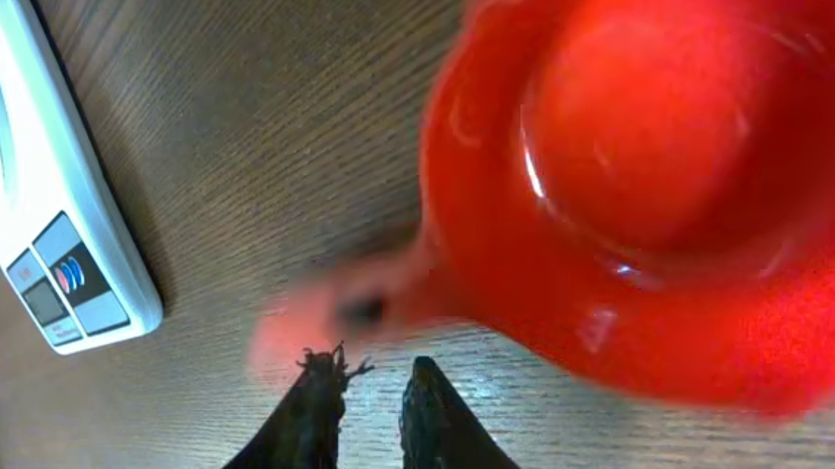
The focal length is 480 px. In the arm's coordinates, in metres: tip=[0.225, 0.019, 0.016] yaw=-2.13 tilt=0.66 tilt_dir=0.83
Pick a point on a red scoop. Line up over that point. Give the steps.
Red scoop: pixel (647, 160)
Going straight down, the gripper lands at: (448, 318)
Error right in the image ≈ 0.037 m
Error up in the image ≈ 0.044 m
Image right, in the arm's axes = (cos(yaw), sin(yaw)) = (cos(-2.13), sin(-2.13)) = (-0.531, -0.848)
Image up, in the arm's axes = (-sin(yaw), cos(yaw)) = (0.848, -0.531)
Move = error right × image right + error up × image up = 0.037 × (-0.531, -0.848) + 0.044 × (0.848, -0.531) = (0.018, -0.055) m
Goal = tip + move = (0.225, 0.019) + (0.018, -0.055) = (0.243, -0.036) m
Distance to move = √(0.018² + (-0.055)²) = 0.058 m
Lined up before moving (within 0.02 m)? 0.058 ≥ 0.02, so no
